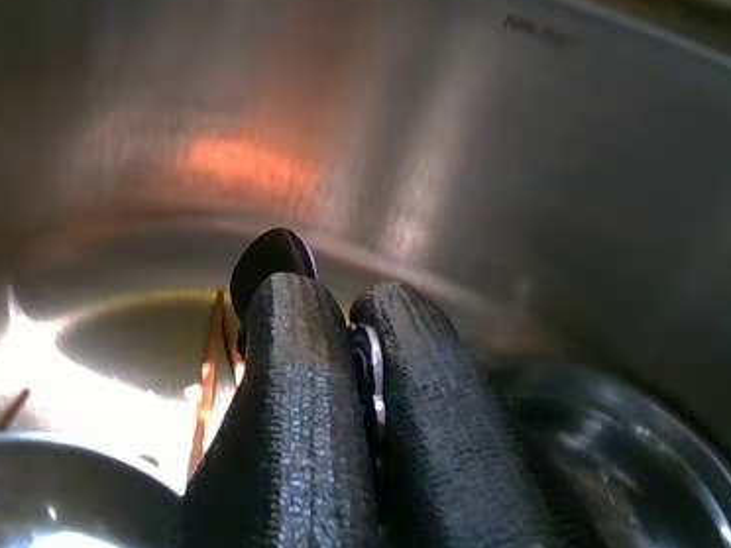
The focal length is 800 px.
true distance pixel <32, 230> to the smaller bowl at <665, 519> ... 0.331 metres
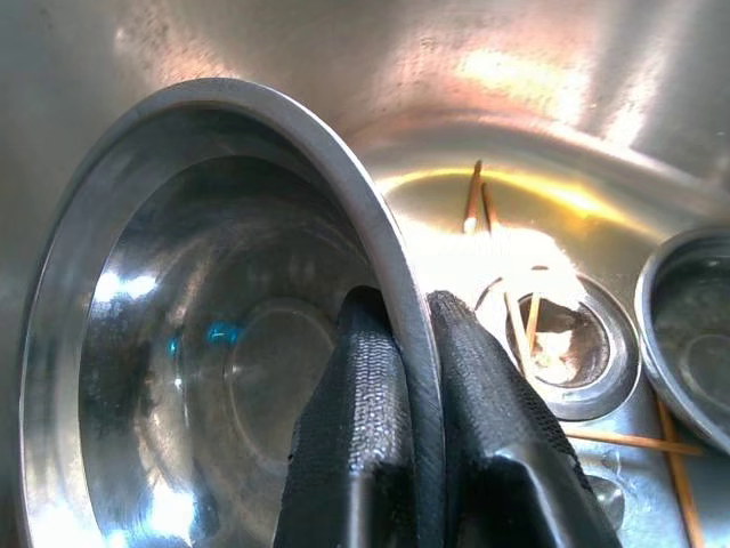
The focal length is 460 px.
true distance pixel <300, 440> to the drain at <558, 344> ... 0.288 metres
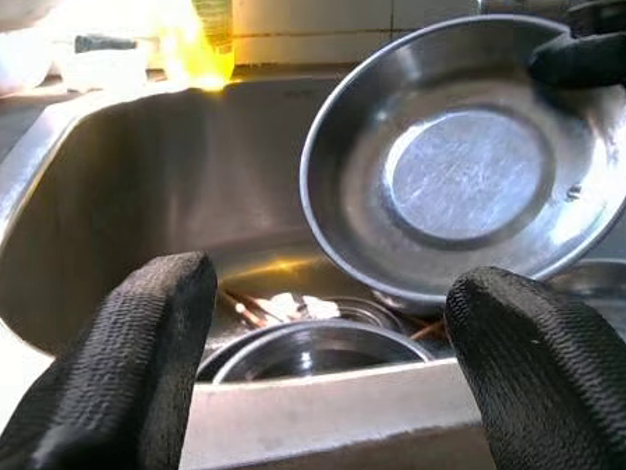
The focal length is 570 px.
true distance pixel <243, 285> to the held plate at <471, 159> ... 0.327 metres
